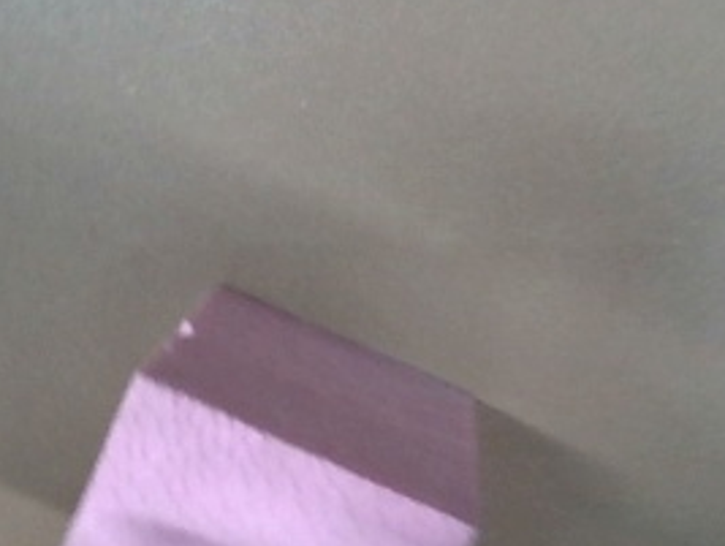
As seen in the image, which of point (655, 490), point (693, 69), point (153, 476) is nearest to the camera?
point (153, 476)

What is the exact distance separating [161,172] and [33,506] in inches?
3.28

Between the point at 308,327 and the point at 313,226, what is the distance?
0.071 feet

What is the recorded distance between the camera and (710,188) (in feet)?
0.710

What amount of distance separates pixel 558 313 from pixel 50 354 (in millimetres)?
112

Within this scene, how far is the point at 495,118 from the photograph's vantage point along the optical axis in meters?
0.217

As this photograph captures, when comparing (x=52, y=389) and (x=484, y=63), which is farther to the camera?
(x=52, y=389)

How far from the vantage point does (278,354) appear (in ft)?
0.674

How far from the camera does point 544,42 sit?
21.3cm

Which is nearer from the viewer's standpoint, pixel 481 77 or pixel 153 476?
pixel 153 476

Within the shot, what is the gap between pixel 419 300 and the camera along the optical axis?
0.227 metres

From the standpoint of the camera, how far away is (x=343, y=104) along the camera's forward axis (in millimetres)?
219

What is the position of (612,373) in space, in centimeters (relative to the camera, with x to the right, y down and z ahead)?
(5.4, 2.2, 22.7)

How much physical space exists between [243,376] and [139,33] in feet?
0.260

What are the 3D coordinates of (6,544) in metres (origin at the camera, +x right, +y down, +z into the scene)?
(-0.082, 0.062, 0.247)

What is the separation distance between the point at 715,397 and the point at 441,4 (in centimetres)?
10.3

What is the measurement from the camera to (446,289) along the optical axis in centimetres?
22.6

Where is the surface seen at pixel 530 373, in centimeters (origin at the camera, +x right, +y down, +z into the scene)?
(3.7, 2.2, 22.9)

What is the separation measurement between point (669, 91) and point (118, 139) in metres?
0.116

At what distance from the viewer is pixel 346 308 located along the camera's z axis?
0.229 meters

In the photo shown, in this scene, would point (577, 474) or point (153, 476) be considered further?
point (577, 474)

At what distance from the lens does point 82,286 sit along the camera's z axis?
0.763ft

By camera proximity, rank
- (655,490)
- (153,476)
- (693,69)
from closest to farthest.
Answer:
(153,476), (693,69), (655,490)
